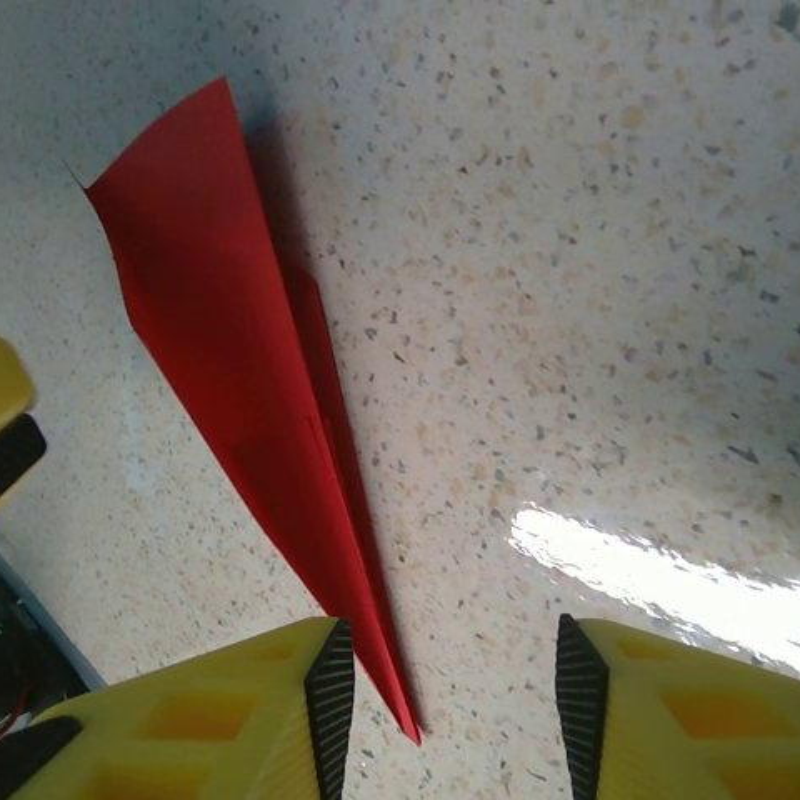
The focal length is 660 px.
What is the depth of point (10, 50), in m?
0.33
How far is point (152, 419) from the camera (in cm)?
27.5
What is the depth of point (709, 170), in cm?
10.9
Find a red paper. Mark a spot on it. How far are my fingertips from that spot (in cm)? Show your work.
Where the fingertips would meet: at (455, 649), depth ≈ 9.3 cm
Red paper: at (230, 324), depth ≈ 19.4 cm
Ahead = object depth - fingertip depth = 19.4 - 9.3 = 10.1 cm
Right of the fingertips ≈ -6.6 cm
Down from the fingertips ≈ -5.9 cm
Total distance = √(ahead² + right² + down²) = √(10.1² + (-6.6)² + (-5.9)²) = 13.4 cm
